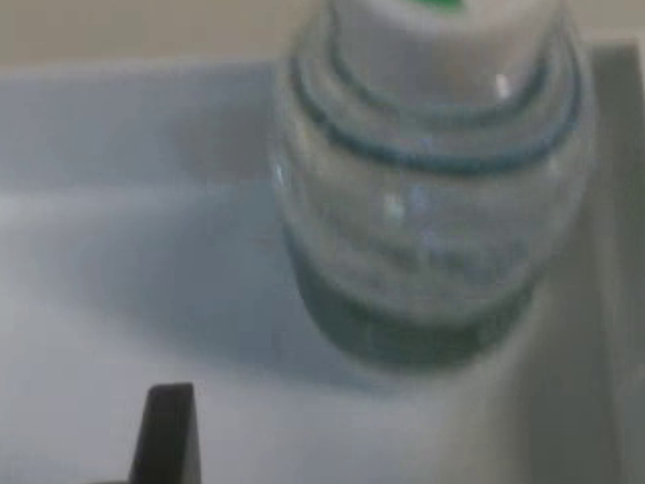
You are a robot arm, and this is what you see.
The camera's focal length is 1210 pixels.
Which is closer: the point at <547, 410>, the point at <513, 233>? Answer in a sentence.
Answer:
The point at <513, 233> is closer.
Which is closer: the point at <183, 181>, the point at <7, 71>? Answer in a sentence.
Answer:
The point at <7, 71> is closer.
Which is closer: the point at <137, 87>, the point at <105, 19>? Answer in a sentence.
Answer:
The point at <137, 87> is closer.
Straight-line distance, the point at <71, 306> to the point at <105, 19>? A rough figure will do. Answer in a sentence.
Answer:
I'd say 9 centimetres.
What depth would a depth sensor at the camera report for the point at <71, 306>? A rough figure will do. Answer in a sentence.
Answer:
The point at <71, 306> sits about 34 centimetres away.
Judging from the image, how far is the point at <547, 410> from the point at <7, 71>? A rough figure will do. Tell me briefly.
Answer:
~16 centimetres
